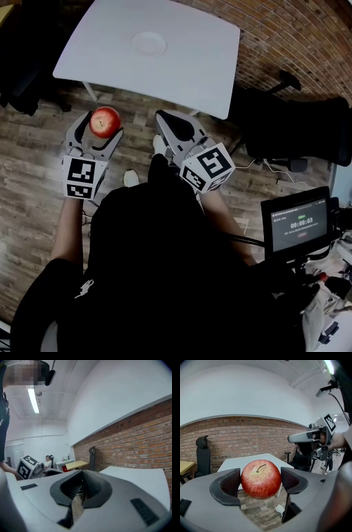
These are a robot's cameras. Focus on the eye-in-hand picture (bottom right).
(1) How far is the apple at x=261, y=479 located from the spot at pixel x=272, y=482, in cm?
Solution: 1.9 cm
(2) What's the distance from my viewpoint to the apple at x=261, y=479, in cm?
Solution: 7.2 cm
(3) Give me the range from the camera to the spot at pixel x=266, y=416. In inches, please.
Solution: 30.4 in
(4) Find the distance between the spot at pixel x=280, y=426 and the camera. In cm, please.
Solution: 109.0 cm
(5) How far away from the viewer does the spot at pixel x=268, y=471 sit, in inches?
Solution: 3.3 in
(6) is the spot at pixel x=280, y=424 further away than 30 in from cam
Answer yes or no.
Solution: Yes
